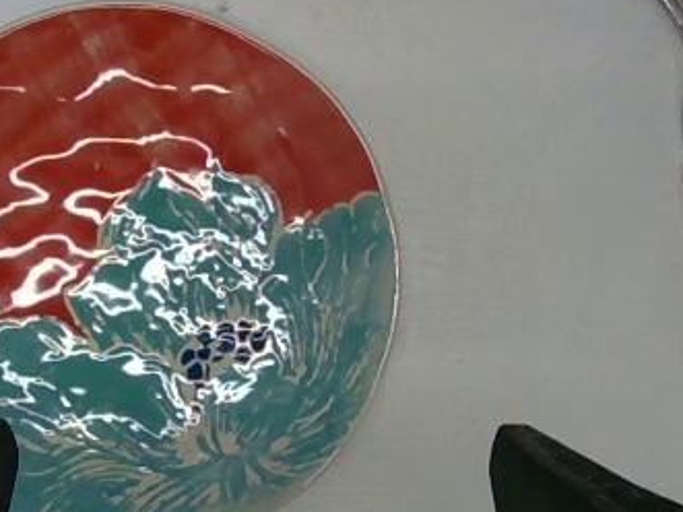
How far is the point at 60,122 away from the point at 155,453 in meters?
0.14

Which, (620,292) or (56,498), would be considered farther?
(620,292)

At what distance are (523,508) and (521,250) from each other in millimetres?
235

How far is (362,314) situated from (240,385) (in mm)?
57

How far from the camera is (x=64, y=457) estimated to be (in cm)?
30.8

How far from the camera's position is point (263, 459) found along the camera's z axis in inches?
12.37

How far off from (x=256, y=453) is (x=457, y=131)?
161 mm

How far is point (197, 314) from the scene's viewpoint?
327 mm

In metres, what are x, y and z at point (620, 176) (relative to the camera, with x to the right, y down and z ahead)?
(0.121, -0.034, 0.365)

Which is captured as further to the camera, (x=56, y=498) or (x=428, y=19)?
(x=428, y=19)

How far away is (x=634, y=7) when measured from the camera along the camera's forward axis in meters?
0.38

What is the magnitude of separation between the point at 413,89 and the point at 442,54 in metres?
0.02

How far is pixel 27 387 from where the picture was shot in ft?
1.02

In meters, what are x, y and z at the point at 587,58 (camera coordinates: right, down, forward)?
(0.106, -0.085, 0.369)

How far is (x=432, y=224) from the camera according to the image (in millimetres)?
353

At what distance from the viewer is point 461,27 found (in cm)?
36.4

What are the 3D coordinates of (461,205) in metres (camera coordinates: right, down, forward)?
(0.051, -0.021, 0.355)

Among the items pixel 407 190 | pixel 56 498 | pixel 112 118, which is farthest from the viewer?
pixel 407 190

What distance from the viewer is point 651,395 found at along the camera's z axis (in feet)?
1.17

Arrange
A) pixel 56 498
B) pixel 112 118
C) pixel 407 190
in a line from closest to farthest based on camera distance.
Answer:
pixel 56 498 → pixel 112 118 → pixel 407 190

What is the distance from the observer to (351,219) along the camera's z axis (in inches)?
12.91

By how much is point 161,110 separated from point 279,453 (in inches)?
5.73
